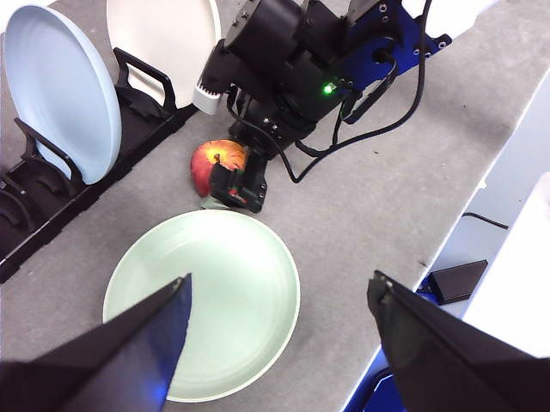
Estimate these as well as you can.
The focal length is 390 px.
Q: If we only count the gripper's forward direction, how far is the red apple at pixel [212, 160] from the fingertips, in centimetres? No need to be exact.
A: 32 centimetres.
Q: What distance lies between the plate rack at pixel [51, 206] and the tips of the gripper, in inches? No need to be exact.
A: 18 inches.
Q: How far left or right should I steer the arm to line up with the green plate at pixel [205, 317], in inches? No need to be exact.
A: Left: 3 inches.
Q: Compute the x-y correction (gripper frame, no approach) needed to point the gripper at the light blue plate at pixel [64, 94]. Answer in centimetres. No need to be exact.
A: Left: 26 centimetres, up: 3 centimetres.
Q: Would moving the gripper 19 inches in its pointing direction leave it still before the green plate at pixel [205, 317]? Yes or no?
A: No.
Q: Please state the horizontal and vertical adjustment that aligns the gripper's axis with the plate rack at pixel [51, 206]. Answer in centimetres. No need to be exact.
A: Left: 28 centimetres, down: 10 centimetres.
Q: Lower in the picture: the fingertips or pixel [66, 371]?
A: Pixel [66, 371].
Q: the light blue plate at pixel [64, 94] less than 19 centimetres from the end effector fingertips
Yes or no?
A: No.
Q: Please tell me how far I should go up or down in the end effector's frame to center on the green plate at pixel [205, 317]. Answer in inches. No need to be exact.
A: Down: 7 inches.
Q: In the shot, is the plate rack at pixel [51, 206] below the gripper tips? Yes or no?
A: No.
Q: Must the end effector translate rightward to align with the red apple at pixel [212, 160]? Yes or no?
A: No.
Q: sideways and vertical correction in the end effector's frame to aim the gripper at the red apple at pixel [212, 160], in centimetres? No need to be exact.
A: Left: 8 centimetres, down: 4 centimetres.
